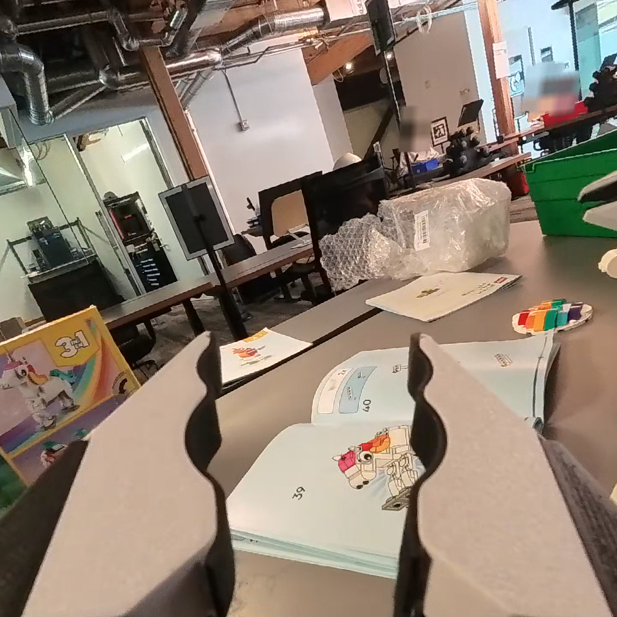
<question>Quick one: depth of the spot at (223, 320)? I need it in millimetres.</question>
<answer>Approx. 4798 millimetres.</answer>
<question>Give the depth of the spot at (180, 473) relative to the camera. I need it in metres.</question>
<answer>Approx. 0.081 metres.</answer>
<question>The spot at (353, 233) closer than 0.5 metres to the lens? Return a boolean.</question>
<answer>False</answer>
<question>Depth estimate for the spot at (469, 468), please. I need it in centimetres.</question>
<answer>Approx. 8.1 centimetres.</answer>
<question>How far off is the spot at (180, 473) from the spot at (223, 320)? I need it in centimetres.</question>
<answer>Approx. 479.0 centimetres.</answer>
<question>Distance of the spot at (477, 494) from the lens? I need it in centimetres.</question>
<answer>Approx. 7.5 centimetres.</answer>
